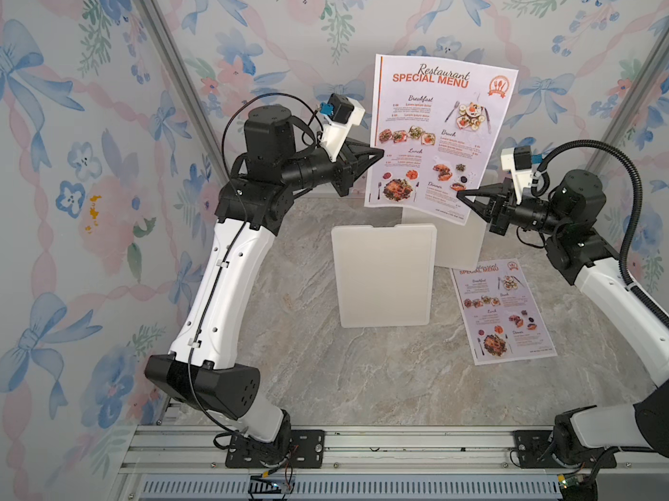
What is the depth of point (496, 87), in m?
0.53
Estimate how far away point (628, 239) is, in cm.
49.9
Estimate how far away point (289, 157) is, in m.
0.51
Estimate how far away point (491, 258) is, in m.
1.08
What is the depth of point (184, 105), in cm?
96.1
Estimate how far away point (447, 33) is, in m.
0.86
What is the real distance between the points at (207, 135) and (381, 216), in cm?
57.2
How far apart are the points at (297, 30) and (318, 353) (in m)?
0.79
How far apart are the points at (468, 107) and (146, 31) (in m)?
0.77
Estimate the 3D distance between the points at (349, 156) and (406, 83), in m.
0.14
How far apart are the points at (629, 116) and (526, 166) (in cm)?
63.8
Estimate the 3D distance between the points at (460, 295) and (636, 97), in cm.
70.6
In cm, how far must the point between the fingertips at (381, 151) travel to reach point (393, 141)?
2.7
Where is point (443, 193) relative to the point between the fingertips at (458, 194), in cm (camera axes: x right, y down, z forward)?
-2.5, -0.2, 1.4
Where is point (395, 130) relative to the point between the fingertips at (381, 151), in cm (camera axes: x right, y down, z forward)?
2.3, -3.0, -2.4
